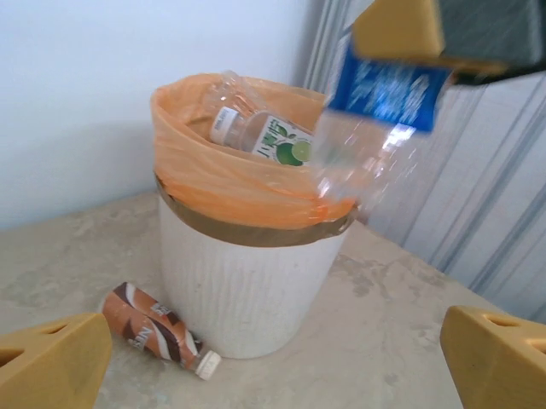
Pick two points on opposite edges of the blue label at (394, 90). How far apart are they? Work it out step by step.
Physical span: about 4.7 cm
Endpoints: (339, 73), (435, 103)
Span in the image = sqrt((435 - 339)^2 + (103 - 73)^2) = 101 px
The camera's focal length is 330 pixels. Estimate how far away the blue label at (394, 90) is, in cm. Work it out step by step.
Depth = focal length * physical span / span in the image = 330 * 4.7 / 101 = 15.4 cm
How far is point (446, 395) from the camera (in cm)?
45.8
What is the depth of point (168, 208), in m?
0.35
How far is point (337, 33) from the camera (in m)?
0.79
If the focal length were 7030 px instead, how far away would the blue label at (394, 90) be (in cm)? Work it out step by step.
Depth = focal length * physical span / span in the image = 7030 * 4.7 / 101 = 327.1 cm
